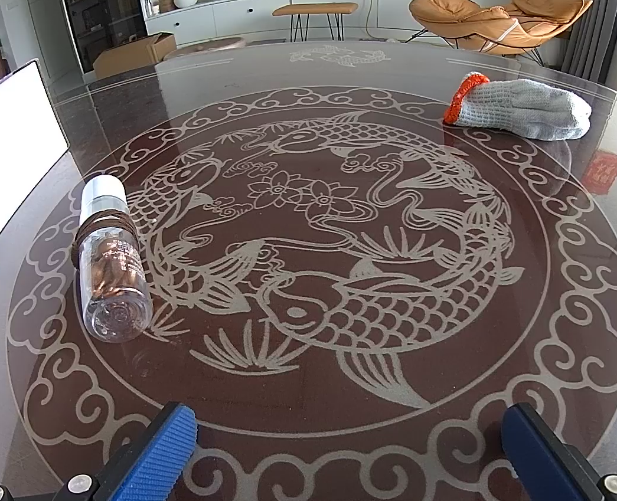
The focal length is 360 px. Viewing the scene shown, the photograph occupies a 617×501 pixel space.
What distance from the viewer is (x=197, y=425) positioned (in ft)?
0.357

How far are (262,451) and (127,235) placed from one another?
105 millimetres

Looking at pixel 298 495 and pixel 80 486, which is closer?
pixel 80 486

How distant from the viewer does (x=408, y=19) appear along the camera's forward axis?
6.790 feet

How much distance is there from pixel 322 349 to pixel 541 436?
7.9cm

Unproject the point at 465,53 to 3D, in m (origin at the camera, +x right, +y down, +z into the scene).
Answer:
(0.191, -0.263, 0.389)

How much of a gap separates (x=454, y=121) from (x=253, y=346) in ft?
0.664

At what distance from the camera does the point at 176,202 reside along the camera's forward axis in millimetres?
195

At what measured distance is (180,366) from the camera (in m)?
0.125

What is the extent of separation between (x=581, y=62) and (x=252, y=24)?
2.263 meters

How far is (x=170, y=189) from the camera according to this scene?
0.676 ft

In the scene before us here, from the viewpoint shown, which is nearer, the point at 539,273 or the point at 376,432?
the point at 376,432

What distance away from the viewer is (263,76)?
0.334m

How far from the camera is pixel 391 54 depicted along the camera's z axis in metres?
0.370

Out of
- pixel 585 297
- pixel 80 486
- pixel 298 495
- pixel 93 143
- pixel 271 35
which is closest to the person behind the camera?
pixel 80 486

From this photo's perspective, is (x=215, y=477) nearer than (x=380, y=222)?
Yes

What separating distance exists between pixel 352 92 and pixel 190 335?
0.777 feet

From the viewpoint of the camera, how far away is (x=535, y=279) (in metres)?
0.138

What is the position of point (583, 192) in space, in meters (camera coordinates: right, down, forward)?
(0.172, -0.044, 0.181)

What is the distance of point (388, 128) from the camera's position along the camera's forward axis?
0.234m

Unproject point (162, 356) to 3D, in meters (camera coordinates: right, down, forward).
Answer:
(-0.058, 0.039, 0.129)

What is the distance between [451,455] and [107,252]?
0.147 meters

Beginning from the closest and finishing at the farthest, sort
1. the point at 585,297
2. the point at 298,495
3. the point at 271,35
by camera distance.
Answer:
the point at 298,495, the point at 585,297, the point at 271,35
